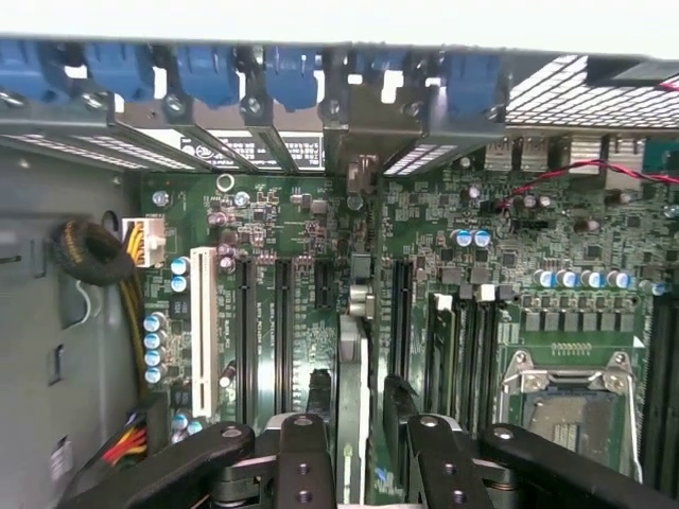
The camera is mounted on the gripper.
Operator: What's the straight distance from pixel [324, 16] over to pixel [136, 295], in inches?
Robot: 7.4
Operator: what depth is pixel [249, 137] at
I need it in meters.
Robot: 0.125
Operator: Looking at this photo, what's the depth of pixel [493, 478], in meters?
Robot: 0.093
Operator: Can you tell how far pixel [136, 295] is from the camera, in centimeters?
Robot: 21.3
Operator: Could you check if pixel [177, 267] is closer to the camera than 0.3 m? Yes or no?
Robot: yes
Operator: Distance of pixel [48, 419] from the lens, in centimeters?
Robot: 15.8
